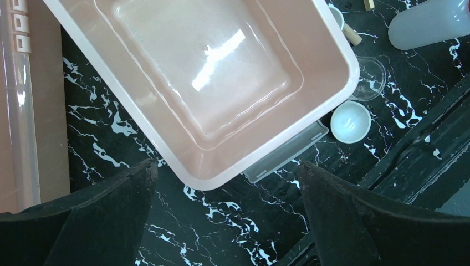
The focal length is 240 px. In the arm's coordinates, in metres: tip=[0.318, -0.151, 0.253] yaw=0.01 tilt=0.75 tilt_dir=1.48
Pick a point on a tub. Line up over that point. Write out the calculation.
Tub: pixel (210, 72)
Going straight down, the gripper lands at: (216, 127)
Error right in the image ≈ -0.007 m
Error up in the image ≈ 0.084 m
Image right, in the arm's axes = (cos(yaw), sin(yaw)) = (cos(0.01), sin(0.01)) = (1.000, 0.010)
Image up, in the arm's axes = (-sin(yaw), cos(yaw)) = (-0.010, 1.000)
Move = error right × image right + error up × image up = -0.007 × (1.000, 0.010) + 0.084 × (-0.010, 1.000) = (-0.008, 0.084) m
Goal = tip + move = (0.318, -0.151) + (-0.008, 0.084) = (0.310, -0.067) m
Distance to move = √((-0.008)² + 0.084²) = 0.084 m
Lined up before the move (within 0.02 m)? 0.084 ≥ 0.02, so no
